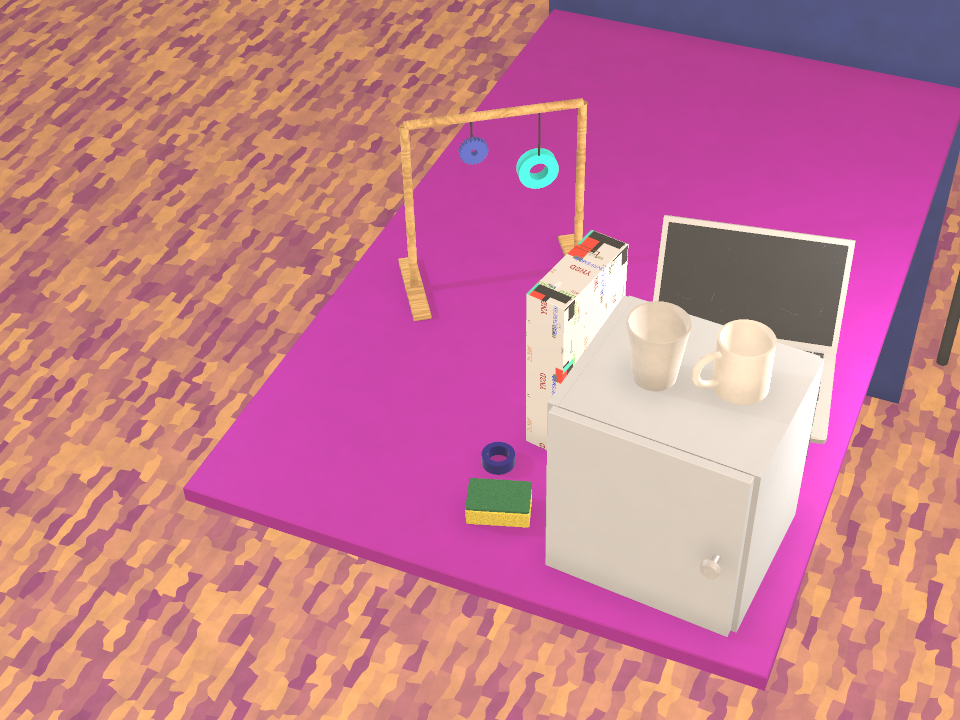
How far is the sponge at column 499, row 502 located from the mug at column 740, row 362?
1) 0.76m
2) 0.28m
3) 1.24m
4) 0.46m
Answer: 4
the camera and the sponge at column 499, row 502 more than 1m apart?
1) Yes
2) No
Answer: 1
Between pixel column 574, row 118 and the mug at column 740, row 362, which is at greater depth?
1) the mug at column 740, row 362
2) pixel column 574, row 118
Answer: 2
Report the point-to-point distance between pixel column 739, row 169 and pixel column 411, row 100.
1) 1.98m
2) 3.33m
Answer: 1
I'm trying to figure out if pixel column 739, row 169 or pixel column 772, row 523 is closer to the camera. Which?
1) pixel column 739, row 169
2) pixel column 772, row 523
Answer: 2
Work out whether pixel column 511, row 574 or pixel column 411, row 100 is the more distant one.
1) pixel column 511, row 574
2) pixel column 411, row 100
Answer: 2
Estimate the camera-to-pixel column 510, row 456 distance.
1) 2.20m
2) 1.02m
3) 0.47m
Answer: 1
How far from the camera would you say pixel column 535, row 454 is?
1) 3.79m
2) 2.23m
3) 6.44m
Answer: 2
